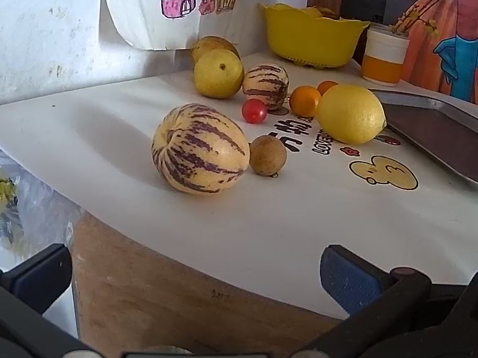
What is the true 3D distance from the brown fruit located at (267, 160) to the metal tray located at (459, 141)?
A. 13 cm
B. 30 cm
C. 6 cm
B

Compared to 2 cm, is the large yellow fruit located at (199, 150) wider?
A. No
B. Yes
B

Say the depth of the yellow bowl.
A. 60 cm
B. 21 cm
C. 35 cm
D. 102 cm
A

